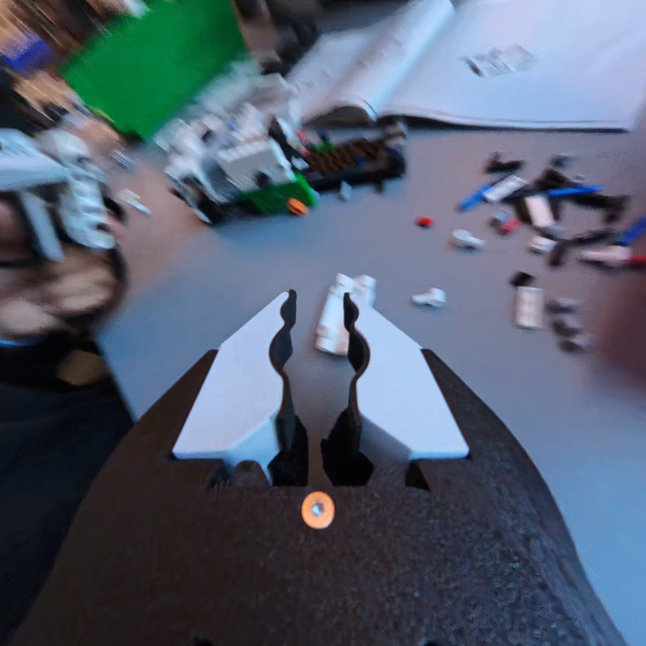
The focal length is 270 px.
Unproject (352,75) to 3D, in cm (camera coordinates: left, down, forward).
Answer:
(-3.2, -26.9, 29.4)

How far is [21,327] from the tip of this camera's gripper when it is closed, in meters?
0.269

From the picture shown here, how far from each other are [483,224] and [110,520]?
0.224 meters

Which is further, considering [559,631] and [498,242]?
[498,242]

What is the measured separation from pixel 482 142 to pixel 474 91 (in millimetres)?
60

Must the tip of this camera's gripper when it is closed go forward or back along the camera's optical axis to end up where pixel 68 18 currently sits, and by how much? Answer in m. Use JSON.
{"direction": "forward", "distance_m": 0.832}

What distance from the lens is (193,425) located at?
0.227ft

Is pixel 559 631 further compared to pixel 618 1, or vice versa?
pixel 618 1

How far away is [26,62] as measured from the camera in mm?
1778

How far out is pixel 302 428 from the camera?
166mm

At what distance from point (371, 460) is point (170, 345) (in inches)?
8.66

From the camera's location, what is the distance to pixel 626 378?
0.125 m

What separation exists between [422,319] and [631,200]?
135mm

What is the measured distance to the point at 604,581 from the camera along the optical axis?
10.2cm

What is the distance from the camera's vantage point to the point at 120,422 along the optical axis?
0.814ft

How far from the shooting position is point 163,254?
304 millimetres

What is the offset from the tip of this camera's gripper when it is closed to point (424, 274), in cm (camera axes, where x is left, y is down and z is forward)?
(-6.9, -1.7, 3.0)

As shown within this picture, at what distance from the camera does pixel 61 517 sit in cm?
19.2

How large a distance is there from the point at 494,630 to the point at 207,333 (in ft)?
0.748

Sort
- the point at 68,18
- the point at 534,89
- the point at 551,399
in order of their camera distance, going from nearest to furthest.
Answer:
the point at 551,399 < the point at 534,89 < the point at 68,18

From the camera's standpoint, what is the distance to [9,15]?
1906 millimetres

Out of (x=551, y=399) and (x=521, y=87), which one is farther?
(x=521, y=87)

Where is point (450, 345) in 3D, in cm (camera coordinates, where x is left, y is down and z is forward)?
(-7.4, 1.3, 15.7)

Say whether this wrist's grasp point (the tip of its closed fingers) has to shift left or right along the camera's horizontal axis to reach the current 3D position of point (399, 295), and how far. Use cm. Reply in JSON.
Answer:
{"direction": "right", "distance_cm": 5.2}

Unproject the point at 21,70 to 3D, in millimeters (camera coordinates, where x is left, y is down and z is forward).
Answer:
(1991, -1669, 1789)

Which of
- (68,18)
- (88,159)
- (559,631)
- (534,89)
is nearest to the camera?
(559,631)

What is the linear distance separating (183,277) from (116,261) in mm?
63
